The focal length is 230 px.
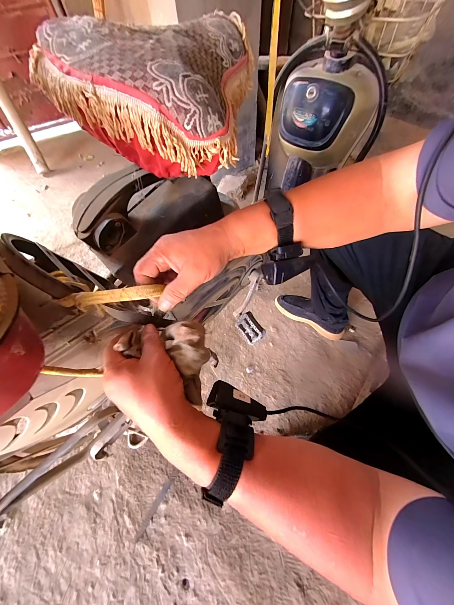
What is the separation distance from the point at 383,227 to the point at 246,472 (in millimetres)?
322

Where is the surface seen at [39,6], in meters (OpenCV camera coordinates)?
(-1.318, -2.088, 1.609)

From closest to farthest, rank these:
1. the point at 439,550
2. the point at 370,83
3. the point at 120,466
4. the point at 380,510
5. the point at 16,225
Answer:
the point at 439,550 → the point at 380,510 → the point at 370,83 → the point at 120,466 → the point at 16,225

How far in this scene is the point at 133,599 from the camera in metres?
0.531

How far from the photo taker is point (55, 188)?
1.545m

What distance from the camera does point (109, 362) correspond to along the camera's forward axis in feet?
0.839

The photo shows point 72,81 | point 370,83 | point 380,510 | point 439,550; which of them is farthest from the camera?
point 370,83

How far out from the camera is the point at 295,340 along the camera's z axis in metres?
0.845

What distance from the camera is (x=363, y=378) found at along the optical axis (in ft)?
2.432

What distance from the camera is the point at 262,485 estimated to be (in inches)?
8.10

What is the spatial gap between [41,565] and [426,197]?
105.6 cm

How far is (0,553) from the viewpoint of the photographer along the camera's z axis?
58.3 cm

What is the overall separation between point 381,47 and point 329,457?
0.887 meters

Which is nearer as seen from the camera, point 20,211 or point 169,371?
point 169,371

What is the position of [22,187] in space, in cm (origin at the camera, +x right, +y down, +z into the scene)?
(-141.6, -79.8, 158.2)

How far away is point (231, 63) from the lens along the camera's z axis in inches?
11.51

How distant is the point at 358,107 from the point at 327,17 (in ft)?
0.587

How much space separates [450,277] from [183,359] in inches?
14.72

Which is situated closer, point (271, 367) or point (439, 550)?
point (439, 550)

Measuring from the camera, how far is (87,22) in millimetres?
227

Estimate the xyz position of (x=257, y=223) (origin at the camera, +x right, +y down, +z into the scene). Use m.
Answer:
(0.037, -0.094, 0.273)

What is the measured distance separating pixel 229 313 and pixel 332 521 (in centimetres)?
75.6
